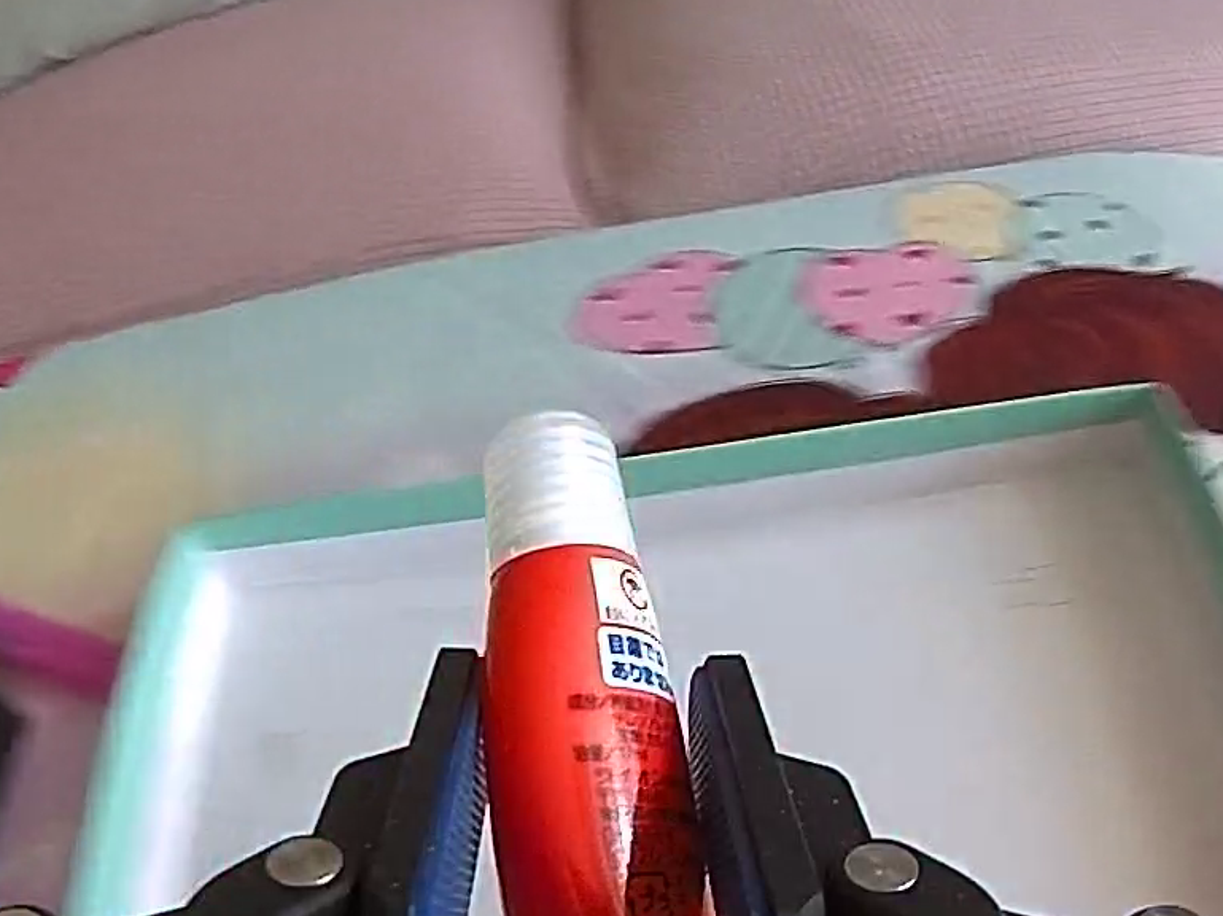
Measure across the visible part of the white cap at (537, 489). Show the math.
Real size ≈ 1.8 cm
Opposite edges: (486, 496), (620, 478)
Size in the image = √((620 - 486)² + (496 - 478)²) = 135 px
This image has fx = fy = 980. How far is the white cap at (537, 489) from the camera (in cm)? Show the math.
Depth = focal length × real size / size in the image = 980 × 1.8 / 135 = 13.1 cm
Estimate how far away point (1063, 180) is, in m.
0.369
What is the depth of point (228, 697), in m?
0.271
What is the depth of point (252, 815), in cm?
24.2
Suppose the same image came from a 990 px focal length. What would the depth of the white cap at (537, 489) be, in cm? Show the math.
Depth = focal length × real size / size in the image = 990 × 1.8 / 135 = 13.2 cm
